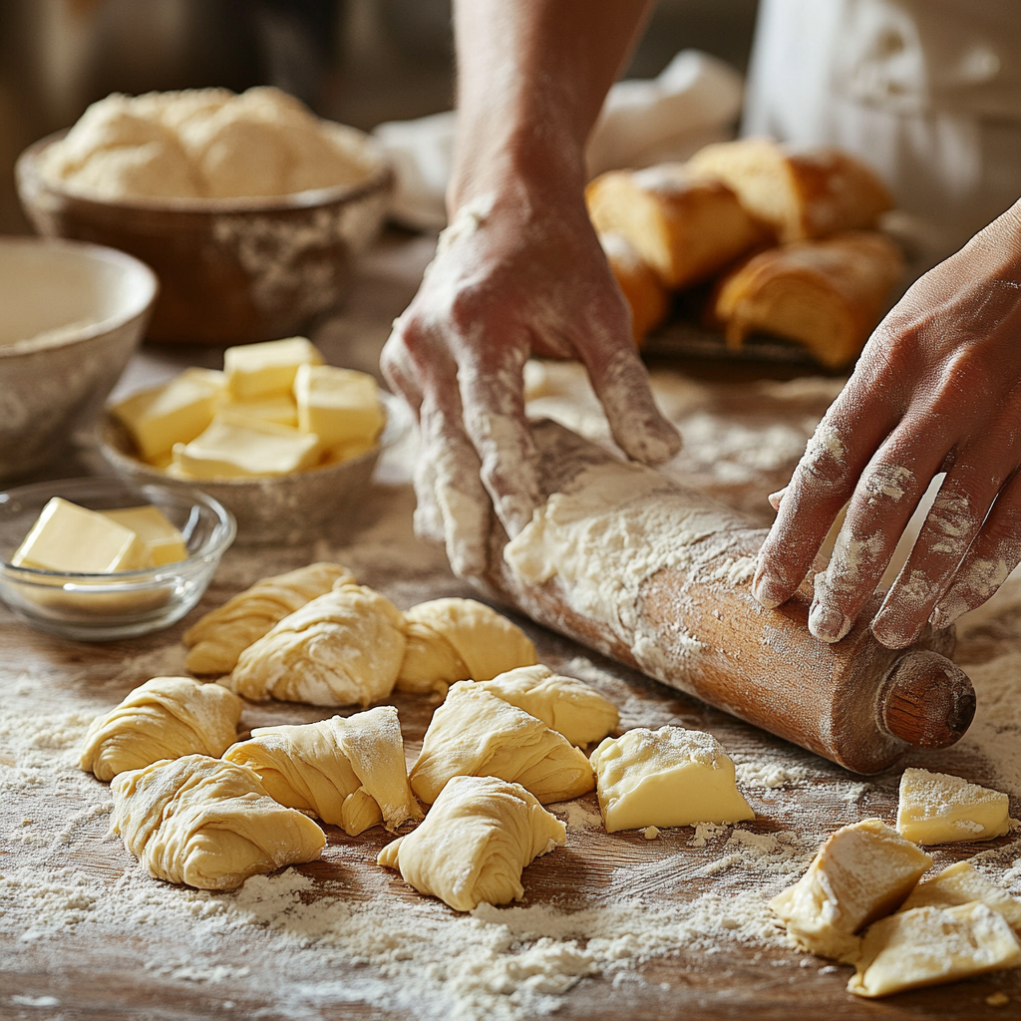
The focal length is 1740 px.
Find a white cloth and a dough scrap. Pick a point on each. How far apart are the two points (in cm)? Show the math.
White cloth: pixel (611, 142), depth ≈ 149.2 cm
Dough scrap: pixel (208, 823), depth ≈ 81.0 cm
Gap across the image ≈ 51.4 cm
Depth gap = 149.2 - 81.0 = 68.2 cm
Straight-line distance = sqrt(gap across the image^2 + depth gap^2) = sqrt(51.4^2 + 68.2^2) = 85.4 cm
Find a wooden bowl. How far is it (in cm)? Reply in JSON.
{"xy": [226, 246], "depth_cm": 120.2}
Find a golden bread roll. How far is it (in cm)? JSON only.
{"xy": [797, 186], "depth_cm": 130.5}
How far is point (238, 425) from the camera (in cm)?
105.1
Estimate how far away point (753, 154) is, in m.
1.348
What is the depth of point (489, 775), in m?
0.849
